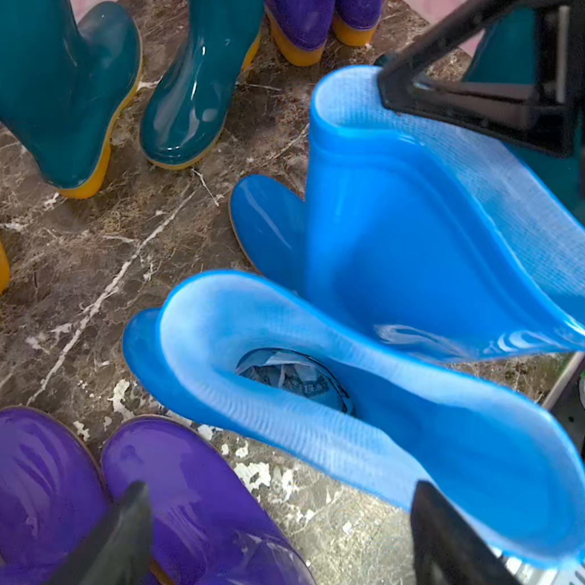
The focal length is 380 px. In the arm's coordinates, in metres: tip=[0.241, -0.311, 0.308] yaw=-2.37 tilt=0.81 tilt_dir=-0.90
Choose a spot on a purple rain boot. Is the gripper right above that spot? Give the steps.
Purple rain boot: at (232, 547)
Spot straight below the gripper: (247, 446)
Error right in the picture ≈ -0.011 m
Error up in the picture ≈ -0.062 m
Picture right, in the arm's axes = (cos(yaw), sin(yaw)) = (cos(-2.37), sin(-2.37)) = (-0.717, -0.697)
Picture up, in the arm's axes = (-sin(yaw), cos(yaw)) = (0.697, -0.717)
Move = error right × picture right + error up × picture up = -0.011 × (-0.717, -0.697) + (-0.062) × (0.697, -0.717) = (-0.035, 0.052) m
New position = tip + move = (0.241, -0.311) + (-0.035, 0.052) = (0.206, -0.259) m
Distance to move = √((-0.035)² + 0.052²) = 0.063 m
Lined up (within 0.02 m)? 0.063 ≥ 0.02, so no
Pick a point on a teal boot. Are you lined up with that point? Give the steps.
Teal boot: at (53, 73)
Spot straight below the gripper: (247, 446)
Error right in the picture ≈ -0.166 m
Error up in the picture ≈ 0.271 m
Picture right, in the arm's axes = (cos(yaw), sin(yaw)) = (cos(-2.37), sin(-2.37)) = (-0.717, -0.697)
Picture up, in the arm's axes = (-sin(yaw), cos(yaw)) = (0.697, -0.717)
Move = error right × picture right + error up × picture up = -0.166 × (-0.717, -0.697) + 0.271 × (0.697, -0.717) = (0.308, -0.079) m
New position = tip + move = (0.241, -0.311) + (0.308, -0.079) = (0.549, -0.390) m
Distance to move = √(0.308² + (-0.079)²) = 0.318 m
Lined up (within 0.02 m)? 0.318 ≥ 0.02, so no
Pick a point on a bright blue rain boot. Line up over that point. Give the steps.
Bright blue rain boot: at (430, 244)
Spot straight below the gripper: (247, 446)
Error right in the picture ≈ 0.085 m
Error up in the picture ≈ 0.097 m
Picture right, in the arm's axes = (cos(yaw), sin(yaw)) = (cos(-2.37), sin(-2.37)) = (-0.717, -0.697)
Picture up, in the arm's axes = (-sin(yaw), cos(yaw)) = (0.697, -0.717)
Move = error right × picture right + error up × picture up = 0.085 × (-0.717, -0.697) + 0.097 × (0.697, -0.717) = (0.007, -0.129) m
New position = tip + move = (0.241, -0.311) + (0.007, -0.129) = (0.248, -0.440) m
Distance to move = √(0.007² + (-0.129)²) = 0.129 m
Lined up before moving (within 0.02 m)? 0.129 ≥ 0.02, so no
